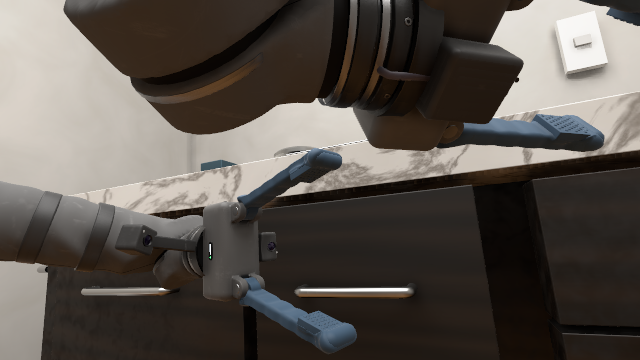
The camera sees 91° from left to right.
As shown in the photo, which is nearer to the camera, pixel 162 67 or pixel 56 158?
pixel 162 67

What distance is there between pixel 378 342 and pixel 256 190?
0.341m

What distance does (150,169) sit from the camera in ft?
7.618

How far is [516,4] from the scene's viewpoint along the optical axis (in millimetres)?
147

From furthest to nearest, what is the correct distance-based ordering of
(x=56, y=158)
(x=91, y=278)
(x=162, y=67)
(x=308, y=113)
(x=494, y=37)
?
(x=308, y=113)
(x=494, y=37)
(x=56, y=158)
(x=91, y=278)
(x=162, y=67)

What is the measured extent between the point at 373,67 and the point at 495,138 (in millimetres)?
116

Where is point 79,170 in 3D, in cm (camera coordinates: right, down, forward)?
(-142.6, -5.6, 187.1)

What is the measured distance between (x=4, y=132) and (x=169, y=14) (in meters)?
2.129

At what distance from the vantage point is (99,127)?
201.5 cm

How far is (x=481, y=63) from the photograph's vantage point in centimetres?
12.9

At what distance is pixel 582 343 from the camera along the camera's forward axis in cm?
41.3

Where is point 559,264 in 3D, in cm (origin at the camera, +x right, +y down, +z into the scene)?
(32.9, 11.6, 43.4)

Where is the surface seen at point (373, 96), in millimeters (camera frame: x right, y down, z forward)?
(25, -40, 150)

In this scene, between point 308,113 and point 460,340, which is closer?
point 460,340

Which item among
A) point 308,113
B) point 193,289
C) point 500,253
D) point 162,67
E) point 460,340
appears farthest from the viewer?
point 308,113

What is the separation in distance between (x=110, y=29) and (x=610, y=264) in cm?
56.8

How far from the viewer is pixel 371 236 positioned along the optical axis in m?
0.518

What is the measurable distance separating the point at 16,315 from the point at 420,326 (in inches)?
77.73

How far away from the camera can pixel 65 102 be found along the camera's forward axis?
6.069 ft

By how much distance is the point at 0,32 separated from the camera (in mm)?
1611

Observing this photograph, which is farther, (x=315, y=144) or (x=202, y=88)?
(x=315, y=144)

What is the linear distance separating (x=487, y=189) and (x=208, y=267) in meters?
0.559

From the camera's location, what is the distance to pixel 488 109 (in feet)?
0.477
